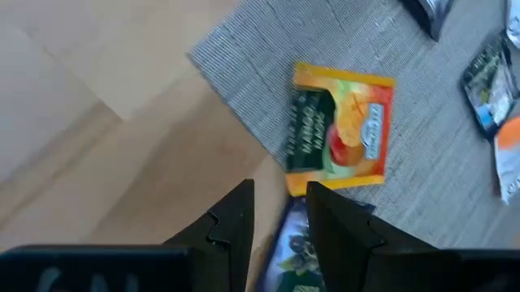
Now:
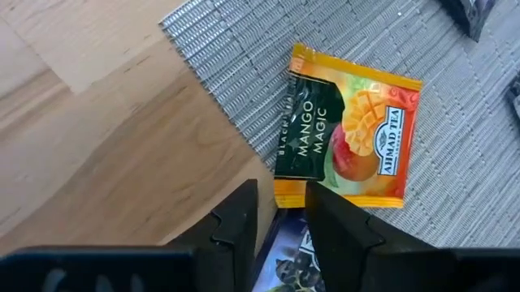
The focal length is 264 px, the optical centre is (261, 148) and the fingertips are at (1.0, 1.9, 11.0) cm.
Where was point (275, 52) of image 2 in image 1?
[280, 68]
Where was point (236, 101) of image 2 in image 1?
[251, 112]
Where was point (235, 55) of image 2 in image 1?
[248, 74]
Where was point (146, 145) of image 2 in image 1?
[184, 154]
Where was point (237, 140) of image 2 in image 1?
[254, 144]
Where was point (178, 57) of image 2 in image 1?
[203, 80]
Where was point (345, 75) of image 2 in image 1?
[336, 81]
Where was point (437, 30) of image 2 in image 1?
[407, 34]
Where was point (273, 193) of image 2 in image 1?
[285, 183]
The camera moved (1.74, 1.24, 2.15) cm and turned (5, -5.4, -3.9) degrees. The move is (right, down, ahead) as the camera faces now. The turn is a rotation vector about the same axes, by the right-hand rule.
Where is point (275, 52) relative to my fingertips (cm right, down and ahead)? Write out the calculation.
Same point in image 1: (280, 68)
Lens distortion: small
With the camera's turn undone = (280, 68) rotated by (-5, 5.4, 3.9) degrees = (309, 94)
Disparity in y = 94 - 52 = 42 px
Pixels from centre = 94 - 148 = -54 px
Depth = (focal length × move down - pixels from centre × move ahead) / disparity = (264 × 1.24 - (-54) × 2.15) / 42 = (327.36 - (-116.1)) / 42 = 443.46 / 42 = 10.6 cm
Right of the camera = (x - centre x) × depth / focal length = (275 - 261) × 10.6 / 264 = 0.6 cm
Down from the camera = (y - centre y) × depth / focal length = (52 - 148) × 10.6 / 264 = -3.9 cm
Offset = (right, down, depth) - fingertips = (0.6, -3.9, 10.6) - (1.0, 1.9, 11.0) = (-0.4, -5.8, -0.4) cm
Between the fingers? no
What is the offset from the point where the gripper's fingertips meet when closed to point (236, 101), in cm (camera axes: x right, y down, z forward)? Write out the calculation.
Same point in image 1: (251, 112)
Lens distortion: small
With the camera's turn undone = (251, 112) rotated by (-5, 5.4, 3.9) degrees = (278, 135)
Disparity in x = 278 - 236 = 42 px
Pixels from centre = 278 - 261 = 17 px
Depth = (focal length × move right - pixels from centre × move ahead) / disparity = (264 × 1.74 - 17 × 2.15) / 42 = (459.36 - 36.55) / 42 = 422.81 / 42 = 10.1 cm
Right of the camera = (x - centre x) × depth / focal length = (236 - 261) × 10.1 / 264 = -1.0 cm
Down from the camera = (y - centre y) × depth / focal length = (101 - 148) × 10.1 / 264 = -1.8 cm
Offset = (right, down, depth) - fingertips = (-1.0, -1.8, 10.1) - (1.0, 1.9, 11.0) = (-2.0, -3.7, -0.9) cm
Between the fingers? no
